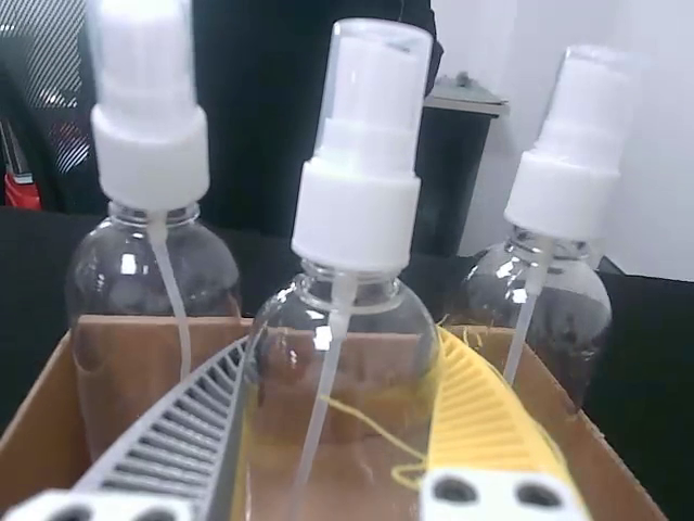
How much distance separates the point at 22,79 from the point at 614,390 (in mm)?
619

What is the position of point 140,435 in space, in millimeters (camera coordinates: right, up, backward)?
(-33, -31, -85)

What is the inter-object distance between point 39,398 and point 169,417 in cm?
7.2

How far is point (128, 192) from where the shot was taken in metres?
0.109

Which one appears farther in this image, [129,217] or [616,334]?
[616,334]

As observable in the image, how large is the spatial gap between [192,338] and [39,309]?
18.6 cm

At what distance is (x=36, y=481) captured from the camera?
137 mm

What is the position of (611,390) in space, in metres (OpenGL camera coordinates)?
(0.154, -0.076, -0.276)

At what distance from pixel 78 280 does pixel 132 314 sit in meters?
0.017

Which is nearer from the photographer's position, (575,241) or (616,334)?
(575,241)

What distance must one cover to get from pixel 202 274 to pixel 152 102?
0.137 feet

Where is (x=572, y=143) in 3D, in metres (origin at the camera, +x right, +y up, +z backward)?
(0.047, 0.022, -0.097)

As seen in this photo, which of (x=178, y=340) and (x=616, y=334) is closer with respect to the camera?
(x=178, y=340)

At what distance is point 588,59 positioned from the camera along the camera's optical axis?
93 mm

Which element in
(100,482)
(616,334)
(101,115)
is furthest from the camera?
(616,334)

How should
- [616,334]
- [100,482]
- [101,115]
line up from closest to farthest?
1. [100,482]
2. [101,115]
3. [616,334]

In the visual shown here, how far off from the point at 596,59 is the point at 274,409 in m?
0.092

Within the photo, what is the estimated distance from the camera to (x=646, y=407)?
0.266 m

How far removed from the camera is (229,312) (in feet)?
0.429

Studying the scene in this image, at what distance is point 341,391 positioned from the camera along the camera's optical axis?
97 mm

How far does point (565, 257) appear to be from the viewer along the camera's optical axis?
4.24 inches

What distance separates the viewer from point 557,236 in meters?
0.103

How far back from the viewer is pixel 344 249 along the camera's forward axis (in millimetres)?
94
